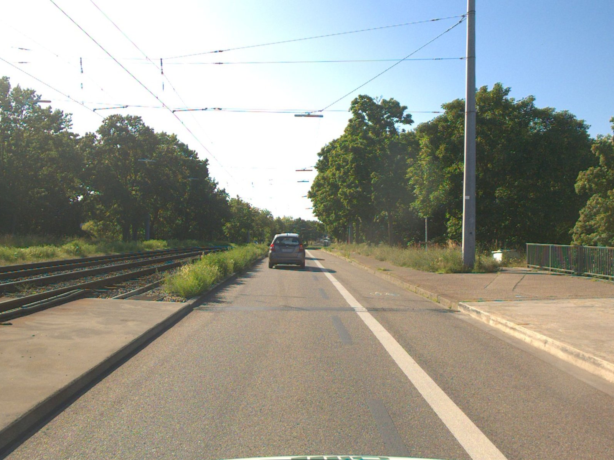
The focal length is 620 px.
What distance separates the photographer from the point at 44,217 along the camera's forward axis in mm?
58862

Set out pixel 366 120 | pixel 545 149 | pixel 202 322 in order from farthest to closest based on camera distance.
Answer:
pixel 366 120 → pixel 545 149 → pixel 202 322

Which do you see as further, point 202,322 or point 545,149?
point 545,149

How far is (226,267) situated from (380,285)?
4.91 meters

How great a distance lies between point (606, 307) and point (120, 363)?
9.19 m

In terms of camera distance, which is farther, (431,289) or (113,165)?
(113,165)

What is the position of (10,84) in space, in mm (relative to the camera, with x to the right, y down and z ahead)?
(-25091, -11747, 52366)

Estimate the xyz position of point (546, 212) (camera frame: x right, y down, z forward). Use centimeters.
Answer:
(1260, -88, 3261)

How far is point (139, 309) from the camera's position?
1091 cm

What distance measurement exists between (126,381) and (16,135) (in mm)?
52935

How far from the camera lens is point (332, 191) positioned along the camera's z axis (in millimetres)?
53443

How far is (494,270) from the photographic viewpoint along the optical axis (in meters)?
23.8

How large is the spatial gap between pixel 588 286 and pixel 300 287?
7.71 meters

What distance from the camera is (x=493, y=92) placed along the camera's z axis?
35.0 meters

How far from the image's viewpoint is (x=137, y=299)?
12.6 meters

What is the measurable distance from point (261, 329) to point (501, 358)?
3.70 m

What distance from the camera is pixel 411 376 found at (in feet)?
22.4

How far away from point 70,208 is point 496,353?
61.2 metres

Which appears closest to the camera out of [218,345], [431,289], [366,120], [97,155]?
[218,345]

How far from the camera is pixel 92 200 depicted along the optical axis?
73826 mm

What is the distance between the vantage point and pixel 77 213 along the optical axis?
66.3m

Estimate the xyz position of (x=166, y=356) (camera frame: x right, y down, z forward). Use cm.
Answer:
(-170, 147, 754)
